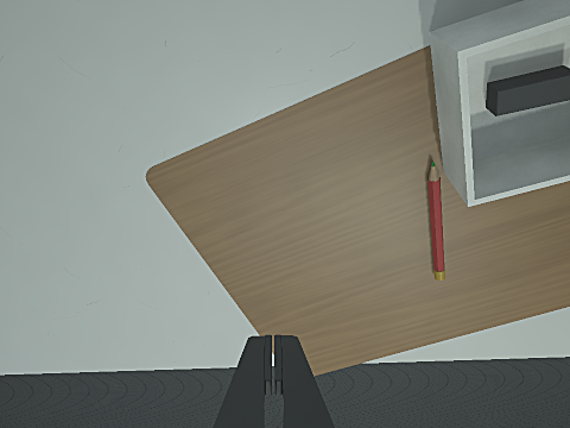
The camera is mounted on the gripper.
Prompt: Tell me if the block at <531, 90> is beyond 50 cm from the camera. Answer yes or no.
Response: No.

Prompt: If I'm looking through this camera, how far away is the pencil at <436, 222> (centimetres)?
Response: 38.5

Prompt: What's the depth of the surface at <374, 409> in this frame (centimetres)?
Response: 173.8

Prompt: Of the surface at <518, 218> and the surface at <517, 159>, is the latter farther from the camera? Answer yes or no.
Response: No.

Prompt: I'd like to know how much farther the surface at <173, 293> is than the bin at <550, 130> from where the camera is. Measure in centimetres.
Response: 9.8

